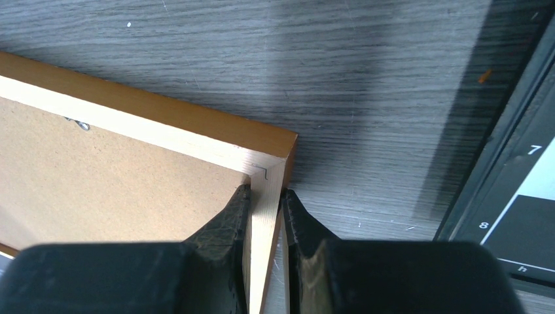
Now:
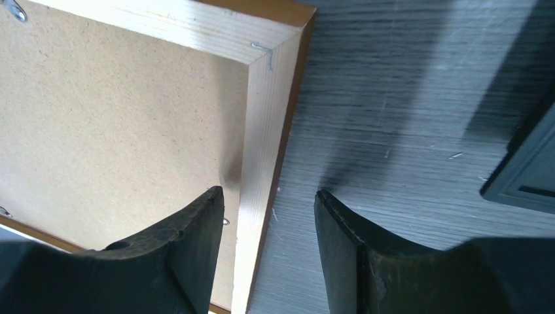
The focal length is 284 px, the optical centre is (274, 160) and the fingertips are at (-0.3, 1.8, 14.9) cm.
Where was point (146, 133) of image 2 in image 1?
[172, 204]
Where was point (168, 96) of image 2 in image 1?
[191, 182]
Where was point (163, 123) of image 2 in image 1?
[186, 198]
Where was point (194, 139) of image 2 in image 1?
[210, 211]
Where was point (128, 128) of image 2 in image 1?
[157, 200]
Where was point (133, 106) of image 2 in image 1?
[163, 186]
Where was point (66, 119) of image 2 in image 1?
[107, 190]
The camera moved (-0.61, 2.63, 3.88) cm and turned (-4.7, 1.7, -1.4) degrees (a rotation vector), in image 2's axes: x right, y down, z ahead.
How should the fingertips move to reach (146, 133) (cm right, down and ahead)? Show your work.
In image 1: (172, 204)
Lens distortion: small
Corrected for the turn = (172, 204) rotated by (4.7, -1.7, 1.4) degrees = (163, 178)
Shift in y = 178 − 133 = 45 px
Pixels from centre = 178 − 160 = 18 px
Depth = (focal length × move down − pixels from centre × move ahead) / shift = (284 × 2.63 − 18 × 3.88) / 45 = (746.92 − 69.84) / 45 = 677.08 / 45 = 15.0 cm
Right of the camera = (x − centre x) × depth / focal length = (146 − 274) × 15.0 / 284 = -6.8 cm
Down from the camera = (y − centre y) × depth / focal length = (133 − 160) × 15.0 / 284 = -1.4 cm
Offset = (right, down, depth) − fingertips = (-6.8, -1.4, 15.0) − (-0.3, 1.8, 14.9) = (-6.5, -3.2, 0.1) cm
Is that point where the fingertips would close? no
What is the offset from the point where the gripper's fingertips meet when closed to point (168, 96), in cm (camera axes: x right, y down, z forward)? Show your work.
In image 1: (191, 182)
Lens distortion: small
Corrected for the turn = (191, 182) rotated by (4.7, -1.7, 1.4) degrees = (182, 157)
Shift in y = 157 − 96 = 61 px
Pixels from centre = 157 − 160 = -3 px
Depth = (focal length × move down − pixels from centre × move ahead) / shift = (284 × 2.63 − (-3) × 3.88) / 61 = (746.92 − (-11.64)) / 61 = 758.56 / 61 = 12.4 cm
Right of the camera = (x − centre x) × depth / focal length = (168 − 274) × 12.4 / 284 = -4.6 cm
Down from the camera = (y − centre y) × depth / focal length = (96 − 160) × 12.4 / 284 = -2.8 cm
Offset = (right, down, depth) − fingertips = (-4.6, -2.8, 12.4) − (-0.3, 1.8, 14.9) = (-4.3, -4.6, -2.5) cm
Is that point where the fingertips would close? no
